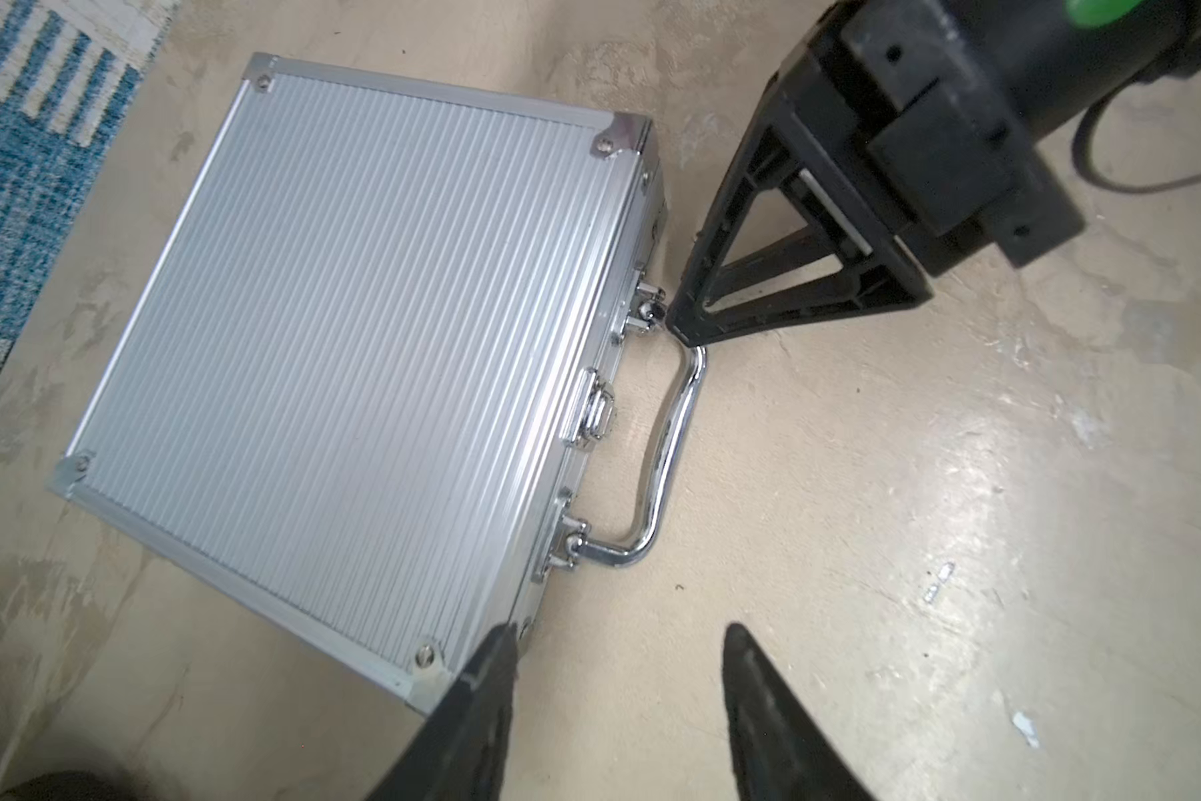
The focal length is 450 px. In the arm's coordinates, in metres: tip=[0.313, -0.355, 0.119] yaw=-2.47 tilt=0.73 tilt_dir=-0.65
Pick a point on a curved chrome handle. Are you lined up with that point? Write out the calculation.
Curved chrome handle: at (580, 546)
Spot straight below the gripper: (673, 572)
Gap right in the image ≈ -0.035 m
Gap up in the image ≈ 0.012 m
Image right, in the arm's axes = (cos(yaw), sin(yaw)) = (cos(-2.47), sin(-2.47)) = (-0.783, -0.622)
Image up, in the arm's axes = (-sin(yaw), cos(yaw)) = (0.622, -0.783)
Move = gap right × image right + gap up × image up = -0.035 × (-0.783, -0.622) + 0.012 × (0.622, -0.783) = (0.035, 0.012) m
Target = tip + move = (0.313, -0.355) + (0.035, 0.012) = (0.348, -0.343) m
Distance to move = √(0.035² + 0.012²) = 0.037 m
Lined up (within 0.02 m)? 0.037 ≥ 0.02, so no
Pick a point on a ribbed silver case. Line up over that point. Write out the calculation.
Ribbed silver case: at (331, 421)
Spot straight below the gripper: (673, 572)
Gap right in the image ≈ -0.119 m
Gap up in the image ≈ 0.056 m
Image right, in the arm's axes = (cos(yaw), sin(yaw)) = (cos(-2.47), sin(-2.47)) = (-0.783, -0.622)
Image up, in the arm's axes = (-sin(yaw), cos(yaw)) = (0.622, -0.783)
Move = gap right × image right + gap up × image up = -0.119 × (-0.783, -0.622) + 0.056 × (0.622, -0.783) = (0.128, 0.030) m
Target = tip + move = (0.313, -0.355) + (0.128, 0.030) = (0.441, -0.325) m
Distance to move = √(0.128² + 0.030²) = 0.131 m
Lined up to begin with (within 0.02 m)? 0.131 ≥ 0.02, so no
